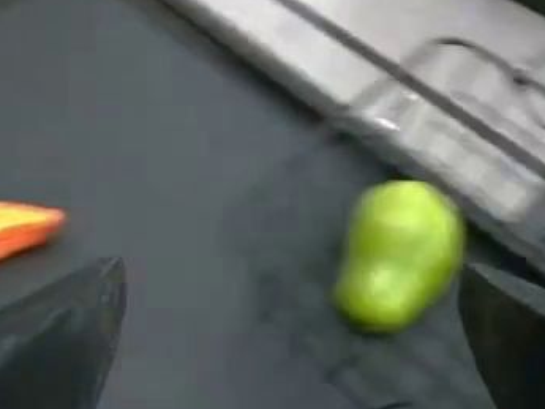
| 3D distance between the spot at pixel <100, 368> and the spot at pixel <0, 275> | 0.271 metres |
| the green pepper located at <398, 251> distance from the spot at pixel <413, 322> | 0.061 metres |
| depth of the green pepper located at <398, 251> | 0.323 metres |
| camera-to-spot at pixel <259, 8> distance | 1.865 metres |
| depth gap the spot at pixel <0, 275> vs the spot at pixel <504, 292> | 0.229 metres |
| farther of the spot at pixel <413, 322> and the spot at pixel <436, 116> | the spot at pixel <436, 116> |
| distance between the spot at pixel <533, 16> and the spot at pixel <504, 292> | 2.443 metres |
